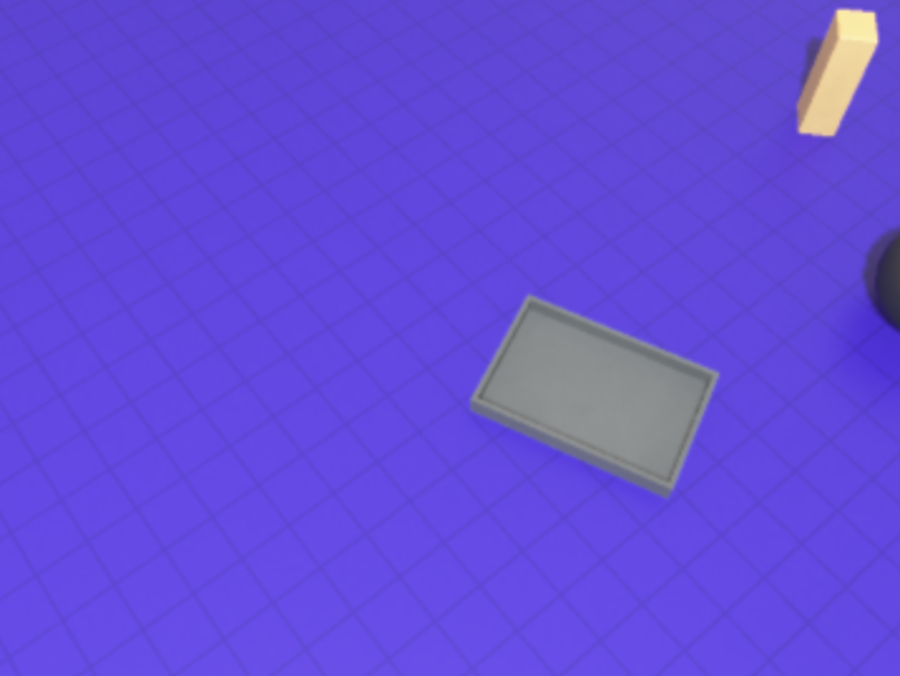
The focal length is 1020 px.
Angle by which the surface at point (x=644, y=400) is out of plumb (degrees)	90 deg
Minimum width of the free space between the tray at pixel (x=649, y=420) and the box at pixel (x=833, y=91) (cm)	17.0 centimetres
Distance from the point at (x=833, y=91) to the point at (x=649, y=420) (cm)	20.8 centimetres
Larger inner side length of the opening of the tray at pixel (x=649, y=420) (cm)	9.0 centimetres
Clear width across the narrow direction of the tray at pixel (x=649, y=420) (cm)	5.9 centimetres
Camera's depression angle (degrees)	59 deg
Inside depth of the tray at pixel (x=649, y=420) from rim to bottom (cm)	0.8 centimetres
